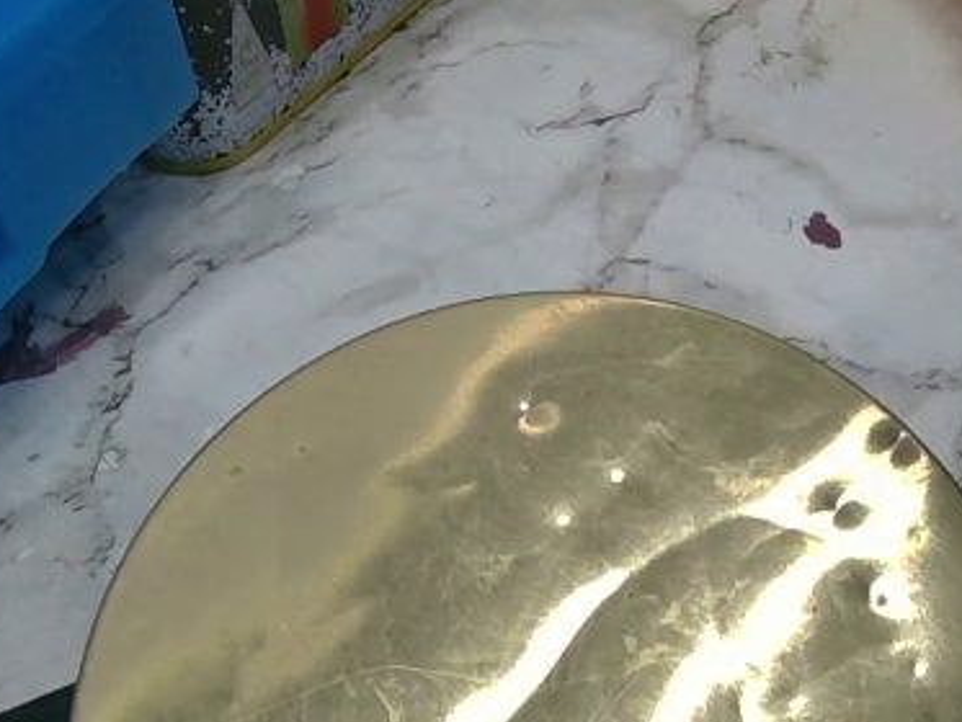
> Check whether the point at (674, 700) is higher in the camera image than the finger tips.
No.
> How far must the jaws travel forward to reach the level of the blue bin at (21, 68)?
~48mm.
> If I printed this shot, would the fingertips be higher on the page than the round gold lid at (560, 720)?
Yes.
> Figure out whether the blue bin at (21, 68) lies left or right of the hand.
Left.
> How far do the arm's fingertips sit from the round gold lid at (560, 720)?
~73mm.
